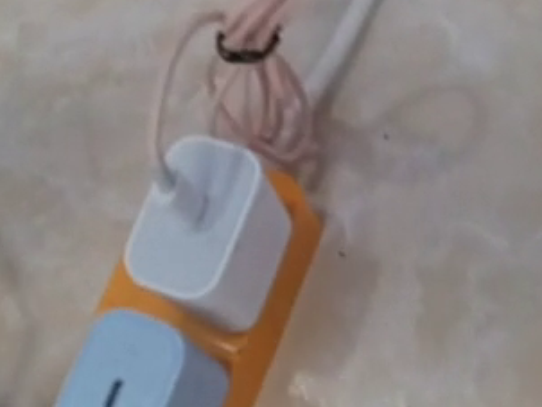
Operator: How far into the scene is the spot at pixel 112,69, counting from the camera? Roughly is fine.
Robot: 0.34 meters
Operator: what is distance between the spot at pixel 415,131 and the spot at pixel 505,307
Roughly is fine.
Robot: 0.07 meters
Operator: Does the camera see the spot at pixel 246,15 from a shorter distance than the spot at pixel 498,140? Return a boolean.
Robot: True
Operator: Would you say the spot at pixel 433,400 sits under 0.2 meters away from the camera? Return a boolean.
Robot: False
Operator: How far is the spot at pixel 415,131 from me, looking through this camera? Roughly is fine.
Robot: 0.30 meters
Operator: Need depth of the spot at pixel 505,307 from the camera. Roughly is fine.
Robot: 0.28 meters
Operator: Find out if the spot at pixel 435,232 is farther than 0.2 meters from the camera
Return a boolean.
Robot: True
Operator: Estimate the real-world distance between the spot at pixel 498,140 and the spot at pixel 435,232. Roughly is fine.
Robot: 0.04 meters
